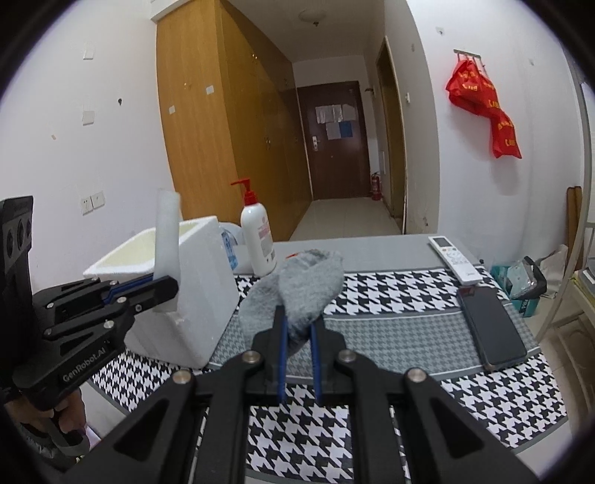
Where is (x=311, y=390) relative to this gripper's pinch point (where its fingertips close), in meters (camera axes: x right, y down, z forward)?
(0.015, 0.118, 0.096)

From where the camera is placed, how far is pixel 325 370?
0.246 feet

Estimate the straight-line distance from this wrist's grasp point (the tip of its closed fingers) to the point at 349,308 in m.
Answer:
0.23

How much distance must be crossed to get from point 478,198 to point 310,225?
6.737 feet

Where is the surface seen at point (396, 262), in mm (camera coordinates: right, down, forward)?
(202, 18, 435)

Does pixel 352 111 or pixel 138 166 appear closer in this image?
pixel 138 166

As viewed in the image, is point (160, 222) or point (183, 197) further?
point (183, 197)

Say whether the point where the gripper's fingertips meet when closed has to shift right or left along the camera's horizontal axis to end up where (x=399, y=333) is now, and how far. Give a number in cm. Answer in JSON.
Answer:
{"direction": "right", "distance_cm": 13.8}

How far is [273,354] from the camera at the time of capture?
0.264 feet

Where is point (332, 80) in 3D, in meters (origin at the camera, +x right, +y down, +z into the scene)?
(0.559, -2.803, 2.902)

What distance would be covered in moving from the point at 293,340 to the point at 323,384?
0.04 metres

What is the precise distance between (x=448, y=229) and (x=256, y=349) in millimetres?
1444

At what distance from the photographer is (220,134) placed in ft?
4.29

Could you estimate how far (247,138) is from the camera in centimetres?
154.2

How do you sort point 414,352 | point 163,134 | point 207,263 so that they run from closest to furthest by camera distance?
point 414,352
point 207,263
point 163,134

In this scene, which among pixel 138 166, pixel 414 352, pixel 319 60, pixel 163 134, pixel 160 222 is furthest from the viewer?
pixel 319 60

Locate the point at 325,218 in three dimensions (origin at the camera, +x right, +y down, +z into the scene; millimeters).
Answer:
(364, -469, 3008)

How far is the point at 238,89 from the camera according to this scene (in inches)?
53.07

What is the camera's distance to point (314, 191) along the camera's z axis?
3853 mm

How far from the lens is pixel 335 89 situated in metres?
2.96

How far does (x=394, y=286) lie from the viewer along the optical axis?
368 mm

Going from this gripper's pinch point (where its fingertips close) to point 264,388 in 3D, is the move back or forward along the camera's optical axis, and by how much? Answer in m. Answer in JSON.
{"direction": "back", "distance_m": 0.063}

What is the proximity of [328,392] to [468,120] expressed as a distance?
4.782 ft

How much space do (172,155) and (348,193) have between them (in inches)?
116.23

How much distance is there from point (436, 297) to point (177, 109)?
1829 mm

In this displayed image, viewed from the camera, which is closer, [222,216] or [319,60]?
[222,216]

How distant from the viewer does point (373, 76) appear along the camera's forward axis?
2317mm
